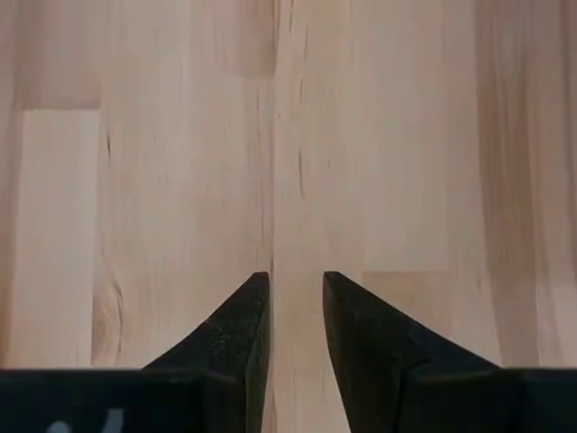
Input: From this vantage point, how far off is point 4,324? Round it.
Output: roughly 19 cm
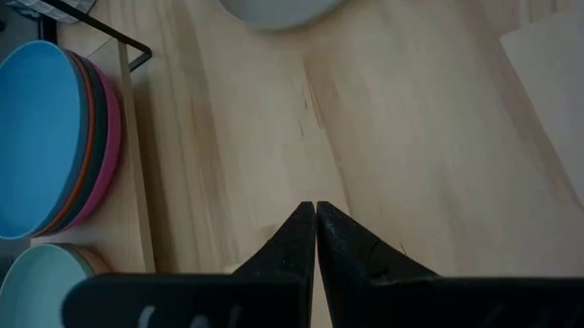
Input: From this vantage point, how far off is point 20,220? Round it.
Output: roughly 30 cm
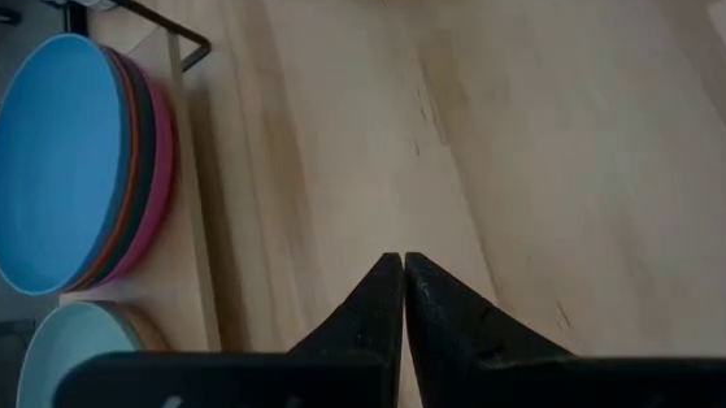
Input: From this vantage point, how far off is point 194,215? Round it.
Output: roughly 30 cm
